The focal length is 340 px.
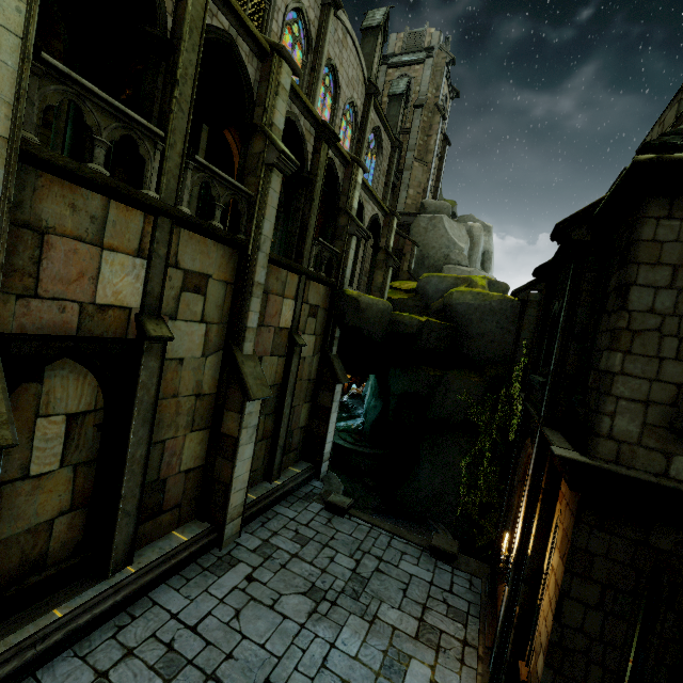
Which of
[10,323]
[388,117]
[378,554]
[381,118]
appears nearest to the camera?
[10,323]

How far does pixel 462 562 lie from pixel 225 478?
26.3 feet

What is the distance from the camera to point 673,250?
15.2 ft

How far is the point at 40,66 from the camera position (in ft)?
16.9

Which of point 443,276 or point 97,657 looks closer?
point 97,657

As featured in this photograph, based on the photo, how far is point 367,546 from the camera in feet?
36.3

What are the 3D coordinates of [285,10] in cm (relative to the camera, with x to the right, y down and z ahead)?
(-230, -1363, 1405)

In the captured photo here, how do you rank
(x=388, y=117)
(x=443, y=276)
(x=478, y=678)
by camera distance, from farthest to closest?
1. (x=388, y=117)
2. (x=443, y=276)
3. (x=478, y=678)

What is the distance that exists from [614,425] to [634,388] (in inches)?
22.6

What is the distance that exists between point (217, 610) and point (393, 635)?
4105 millimetres

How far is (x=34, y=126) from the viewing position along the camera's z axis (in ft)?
17.4

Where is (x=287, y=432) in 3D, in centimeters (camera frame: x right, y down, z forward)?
(-211, 357, 1334)

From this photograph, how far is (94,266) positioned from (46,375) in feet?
6.97

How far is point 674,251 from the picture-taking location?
464 cm

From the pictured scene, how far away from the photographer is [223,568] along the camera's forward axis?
29.8 feet

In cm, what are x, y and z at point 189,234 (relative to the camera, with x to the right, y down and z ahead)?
(-364, -256, 816)

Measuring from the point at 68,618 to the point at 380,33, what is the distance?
30.0 meters

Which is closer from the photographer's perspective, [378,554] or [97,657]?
[97,657]

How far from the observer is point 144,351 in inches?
287

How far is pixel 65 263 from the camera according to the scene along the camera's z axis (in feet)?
19.7

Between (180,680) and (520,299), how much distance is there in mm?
15570

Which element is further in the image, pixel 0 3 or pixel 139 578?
pixel 139 578

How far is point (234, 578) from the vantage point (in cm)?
880
